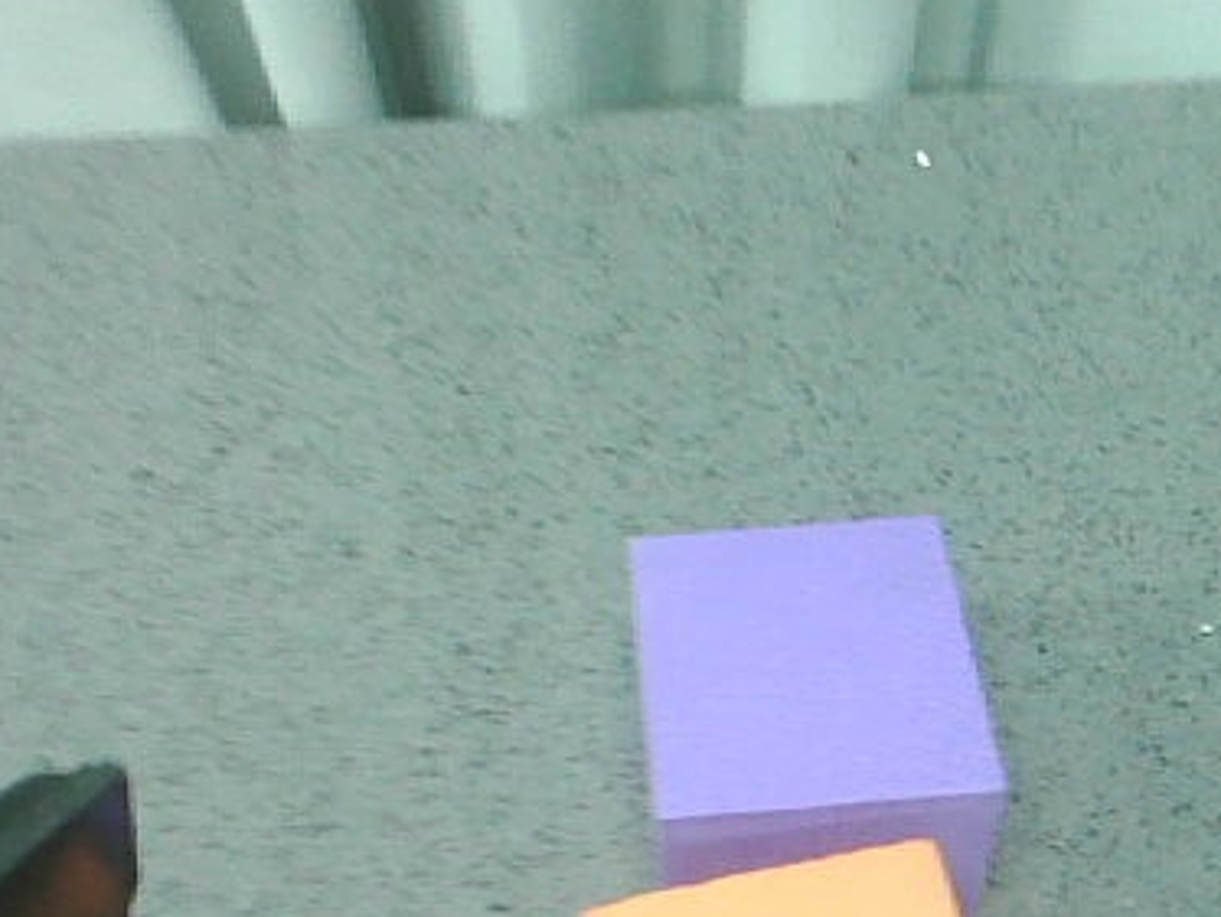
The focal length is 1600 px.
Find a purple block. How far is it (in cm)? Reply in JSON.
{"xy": [814, 696], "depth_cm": 28.2}
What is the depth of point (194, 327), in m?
0.429
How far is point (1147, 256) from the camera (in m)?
0.442
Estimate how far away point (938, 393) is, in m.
0.409
